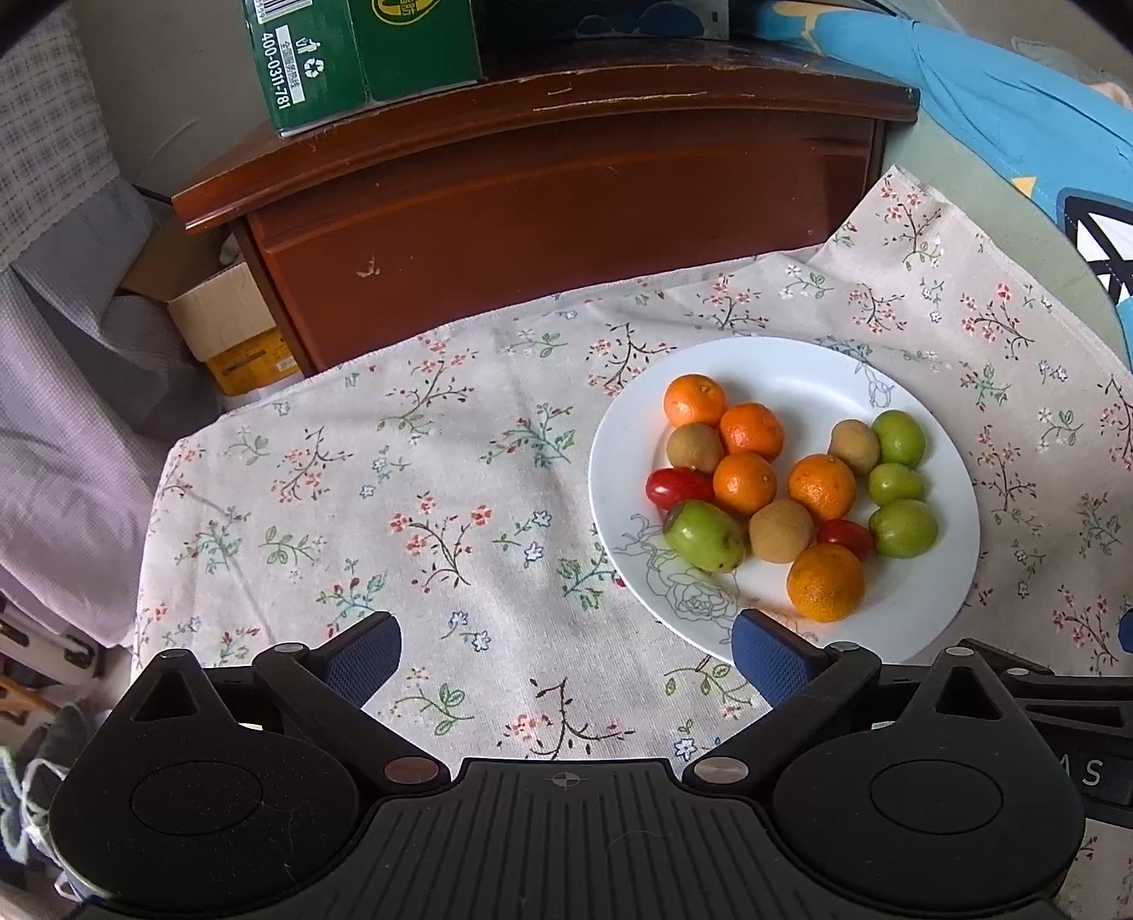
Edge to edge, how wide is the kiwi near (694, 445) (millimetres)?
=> About 27 millimetres
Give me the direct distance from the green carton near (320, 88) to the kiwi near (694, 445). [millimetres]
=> About 266 millimetres
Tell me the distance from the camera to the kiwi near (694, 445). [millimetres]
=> About 239 millimetres
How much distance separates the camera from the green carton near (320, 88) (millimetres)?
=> About 189 millimetres
